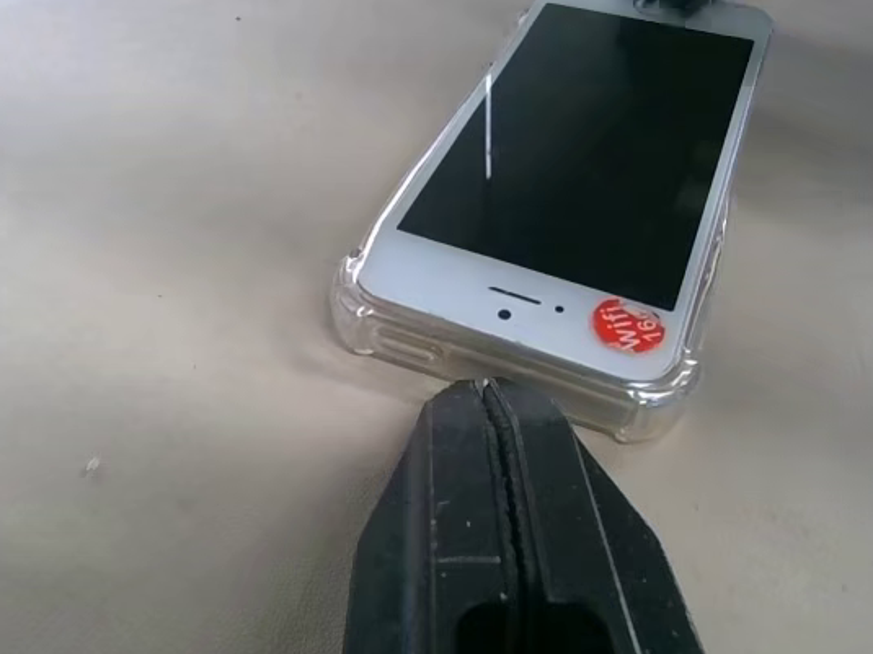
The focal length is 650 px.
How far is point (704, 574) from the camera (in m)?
0.090
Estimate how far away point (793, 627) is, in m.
0.086
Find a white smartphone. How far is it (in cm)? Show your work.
Pixel: (549, 230)
Endpoints: (445, 129), (723, 203)
Size in the image = √((723 - 445)² + (203 - 129)²) = 288 px
Actual size ≈ 5.7 cm
Distance = focal length · actual size / size in the image = 650 · 5.7 / 288 = 12.9 cm
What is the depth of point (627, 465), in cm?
10.1
